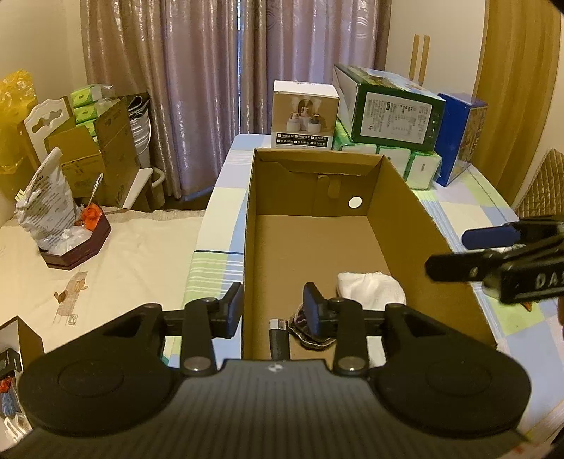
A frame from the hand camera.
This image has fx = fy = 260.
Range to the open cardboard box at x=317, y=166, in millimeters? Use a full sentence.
In camera coordinates, the open cardboard box at x=317, y=166 has a depth of 404 mm.
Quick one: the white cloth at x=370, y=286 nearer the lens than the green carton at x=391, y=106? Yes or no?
yes
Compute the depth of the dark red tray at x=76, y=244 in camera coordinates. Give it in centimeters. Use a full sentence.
The estimated depth of the dark red tray at x=76, y=244 from the camera is 67.7 cm.
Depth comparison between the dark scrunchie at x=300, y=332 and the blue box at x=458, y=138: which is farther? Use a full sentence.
When the dark scrunchie at x=300, y=332 and the blue box at x=458, y=138 are compared by camera distance, the farther is the blue box.
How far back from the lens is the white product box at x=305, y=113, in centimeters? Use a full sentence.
The white product box at x=305, y=113 lies at roughly 49.8 cm from the camera.
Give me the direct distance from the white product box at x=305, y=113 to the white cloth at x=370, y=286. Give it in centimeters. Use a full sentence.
Taking depth into account, the white product box at x=305, y=113 and the white cloth at x=370, y=286 are 36.3 cm apart.
